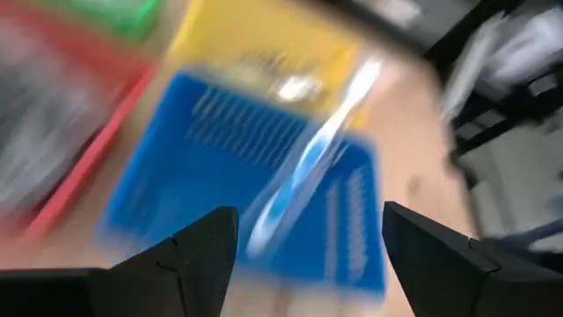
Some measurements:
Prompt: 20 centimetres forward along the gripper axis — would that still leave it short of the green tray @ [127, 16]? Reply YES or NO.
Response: NO

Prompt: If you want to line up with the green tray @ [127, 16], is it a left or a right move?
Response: left

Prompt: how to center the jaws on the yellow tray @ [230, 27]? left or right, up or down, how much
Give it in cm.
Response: 6.1 centimetres to the left, then 8.2 centimetres up

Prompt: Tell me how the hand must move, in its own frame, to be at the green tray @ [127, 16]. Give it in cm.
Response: 11.7 centimetres to the left, then 8.3 centimetres up, then 11.8 centimetres forward

